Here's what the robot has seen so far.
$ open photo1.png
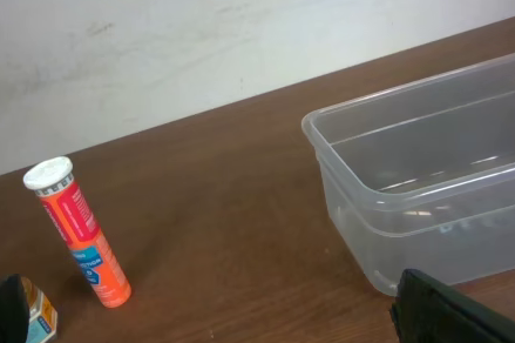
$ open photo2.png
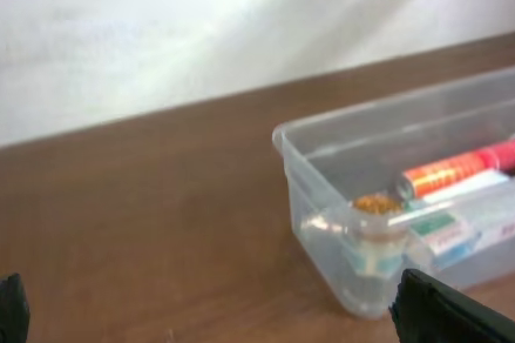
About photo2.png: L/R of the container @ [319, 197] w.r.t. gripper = Right
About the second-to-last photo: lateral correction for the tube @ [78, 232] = Left
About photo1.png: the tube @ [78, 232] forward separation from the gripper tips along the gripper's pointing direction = 6.1 inches
